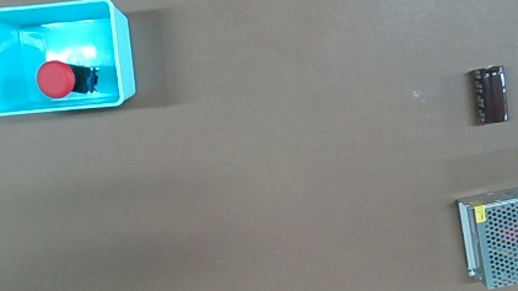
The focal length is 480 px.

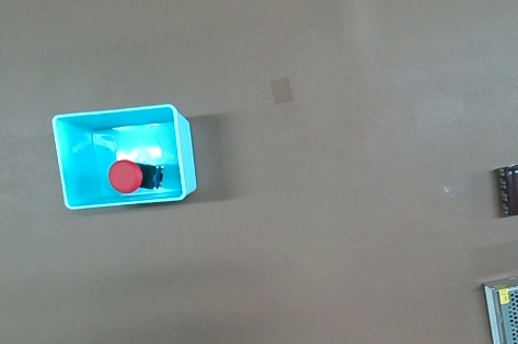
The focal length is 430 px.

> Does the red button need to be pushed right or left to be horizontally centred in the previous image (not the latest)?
right
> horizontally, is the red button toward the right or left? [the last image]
left
